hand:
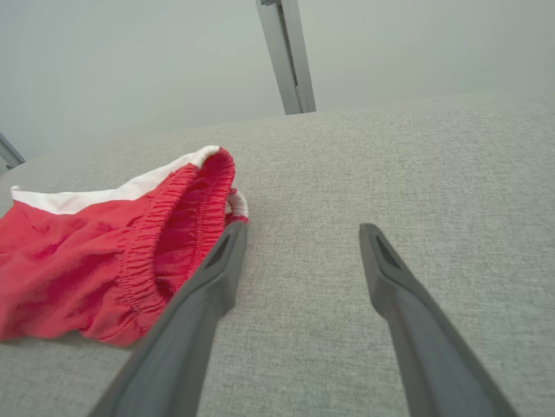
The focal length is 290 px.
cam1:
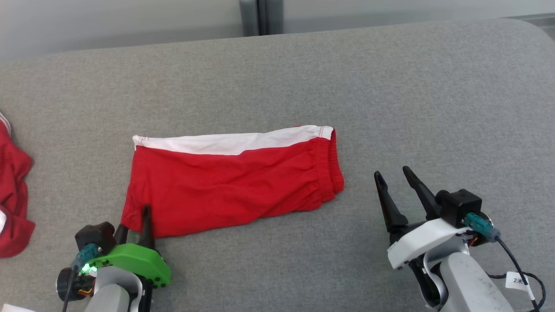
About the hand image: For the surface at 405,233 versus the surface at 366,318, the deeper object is the surface at 405,233.
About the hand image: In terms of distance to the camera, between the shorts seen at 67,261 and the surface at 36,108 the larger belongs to the surface at 36,108.
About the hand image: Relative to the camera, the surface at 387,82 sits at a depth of 57.3 centimetres.
